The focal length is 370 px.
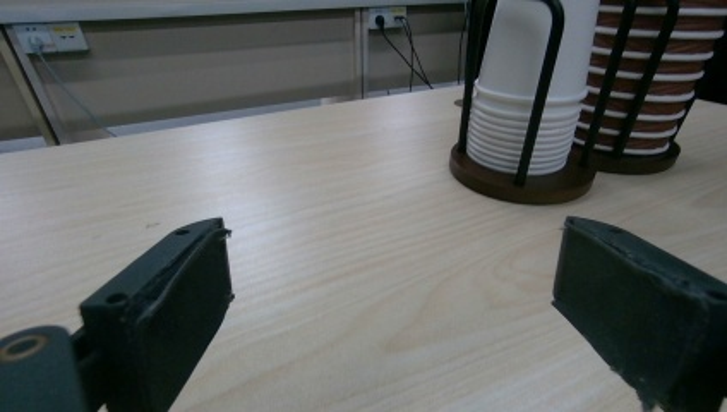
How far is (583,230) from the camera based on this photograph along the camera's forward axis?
0.263 ft

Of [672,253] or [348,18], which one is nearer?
[672,253]

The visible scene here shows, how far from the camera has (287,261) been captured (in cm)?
20.8

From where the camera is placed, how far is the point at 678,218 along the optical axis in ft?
0.782

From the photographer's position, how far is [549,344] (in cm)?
15.9

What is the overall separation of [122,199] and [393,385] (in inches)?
9.38

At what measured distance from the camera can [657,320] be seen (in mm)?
64

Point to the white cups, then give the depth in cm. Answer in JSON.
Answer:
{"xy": [525, 95], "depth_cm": 24.2}

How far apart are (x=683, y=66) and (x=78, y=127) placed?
1.631 metres

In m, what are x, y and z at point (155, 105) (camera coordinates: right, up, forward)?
(-0.777, 0.378, 1.382)

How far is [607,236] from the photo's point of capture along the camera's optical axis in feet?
0.255

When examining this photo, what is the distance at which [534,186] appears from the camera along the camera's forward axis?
254mm

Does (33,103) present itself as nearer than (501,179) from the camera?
No

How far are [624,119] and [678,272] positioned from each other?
10.55 inches

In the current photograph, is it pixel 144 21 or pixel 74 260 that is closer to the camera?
pixel 74 260

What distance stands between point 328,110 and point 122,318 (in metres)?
0.414

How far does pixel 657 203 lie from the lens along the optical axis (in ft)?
0.837

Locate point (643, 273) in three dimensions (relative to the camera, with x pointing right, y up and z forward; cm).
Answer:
(5.0, -1.2, 6.6)
